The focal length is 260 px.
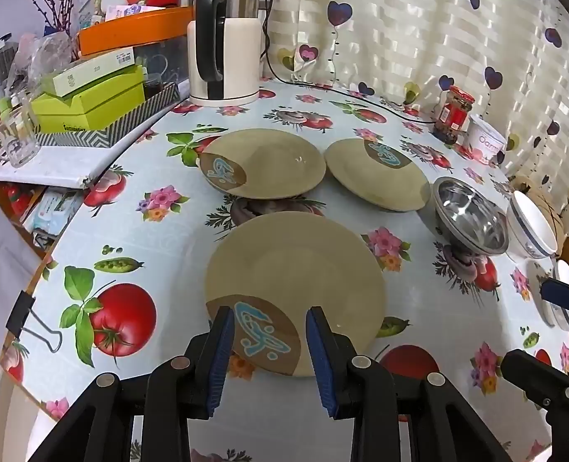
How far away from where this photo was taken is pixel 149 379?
0.197 ft

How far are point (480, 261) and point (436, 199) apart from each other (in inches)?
4.19

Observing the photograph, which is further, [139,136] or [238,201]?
[139,136]

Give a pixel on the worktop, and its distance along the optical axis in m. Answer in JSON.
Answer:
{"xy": [145, 237], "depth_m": 0.226}

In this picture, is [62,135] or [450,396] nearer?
[450,396]

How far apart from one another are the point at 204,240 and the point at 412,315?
206 millimetres

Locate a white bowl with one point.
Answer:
[531, 228]

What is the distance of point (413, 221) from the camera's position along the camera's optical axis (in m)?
0.28

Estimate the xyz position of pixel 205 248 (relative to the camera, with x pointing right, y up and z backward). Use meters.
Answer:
(-0.072, -0.016, -0.225)

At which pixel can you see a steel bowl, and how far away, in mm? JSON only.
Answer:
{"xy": [469, 216], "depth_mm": 290}

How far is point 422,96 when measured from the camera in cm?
52.9

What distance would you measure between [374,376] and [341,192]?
249mm

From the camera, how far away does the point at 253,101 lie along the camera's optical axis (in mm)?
462

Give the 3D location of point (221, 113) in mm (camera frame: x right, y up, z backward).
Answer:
(-109, 211, -411)

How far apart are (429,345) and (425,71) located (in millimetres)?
623

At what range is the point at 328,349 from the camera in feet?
0.28

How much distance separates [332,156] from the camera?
1.048 ft

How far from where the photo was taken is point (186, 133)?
35.5 centimetres

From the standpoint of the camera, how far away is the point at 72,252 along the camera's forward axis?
20.1 centimetres

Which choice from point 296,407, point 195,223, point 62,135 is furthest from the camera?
point 62,135
